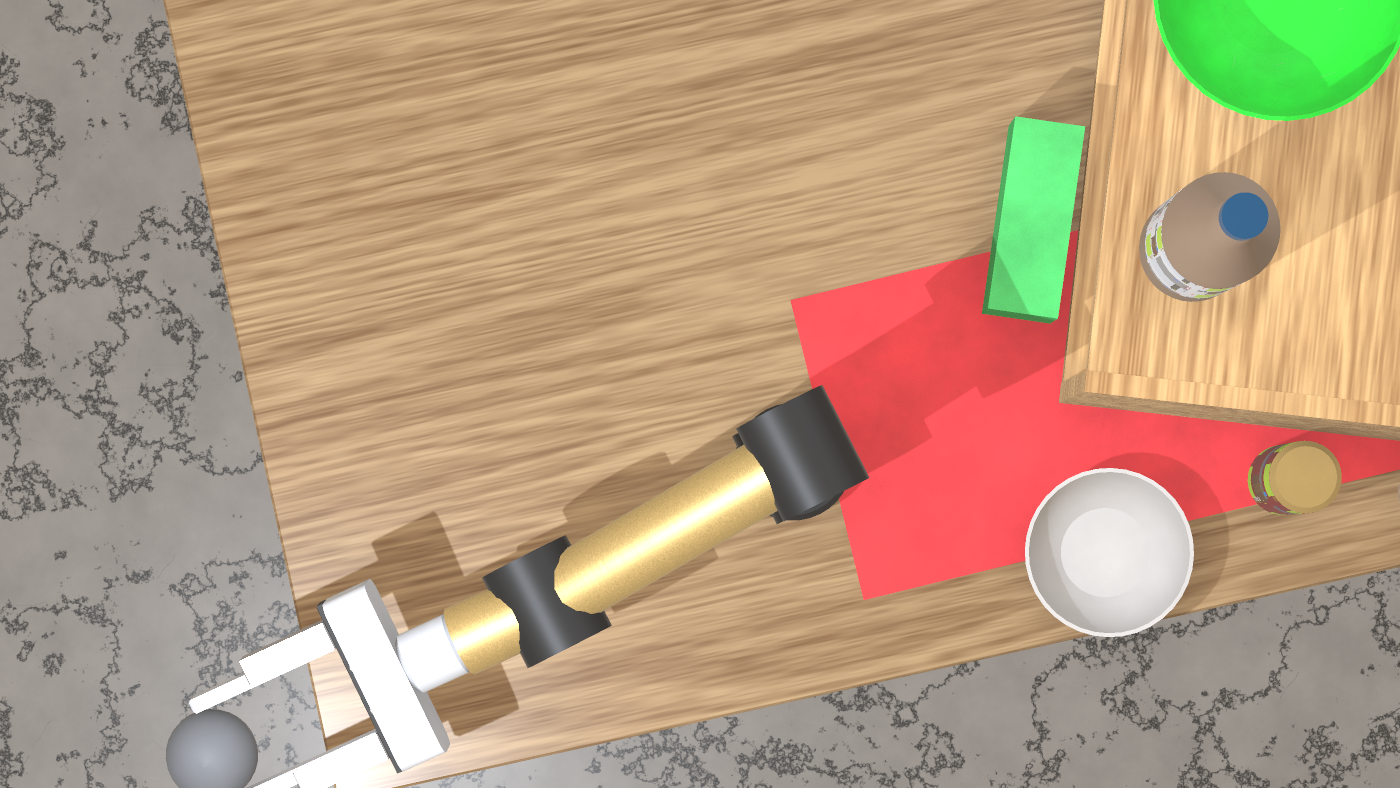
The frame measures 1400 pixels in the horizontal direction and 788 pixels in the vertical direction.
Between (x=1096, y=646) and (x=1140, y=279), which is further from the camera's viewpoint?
(x=1096, y=646)

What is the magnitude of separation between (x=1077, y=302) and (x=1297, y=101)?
0.303 meters

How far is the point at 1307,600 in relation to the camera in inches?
166.60

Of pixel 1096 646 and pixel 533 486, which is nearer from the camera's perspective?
pixel 533 486

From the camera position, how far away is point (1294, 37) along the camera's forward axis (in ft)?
10.187

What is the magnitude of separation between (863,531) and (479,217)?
37.8cm

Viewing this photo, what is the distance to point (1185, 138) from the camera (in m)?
3.106

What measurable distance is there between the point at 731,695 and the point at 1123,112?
0.552m

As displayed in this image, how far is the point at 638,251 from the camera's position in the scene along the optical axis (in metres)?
3.329

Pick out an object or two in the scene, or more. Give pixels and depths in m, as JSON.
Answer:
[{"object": "block", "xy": [1033, 220], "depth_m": 3.257}, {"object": "can", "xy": [1294, 478], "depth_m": 3.187}]

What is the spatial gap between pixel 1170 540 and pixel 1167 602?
4.9cm

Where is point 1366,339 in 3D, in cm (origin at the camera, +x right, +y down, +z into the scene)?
(47.3, -3.9, 310.1)

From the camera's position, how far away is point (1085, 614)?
330.0 cm

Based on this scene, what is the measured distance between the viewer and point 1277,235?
2912mm

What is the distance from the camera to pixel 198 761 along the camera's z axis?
10.293 ft

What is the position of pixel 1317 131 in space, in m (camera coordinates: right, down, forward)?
(0.439, -0.187, 3.107)

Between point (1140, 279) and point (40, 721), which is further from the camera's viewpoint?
point (40, 721)

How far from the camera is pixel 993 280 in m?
3.255
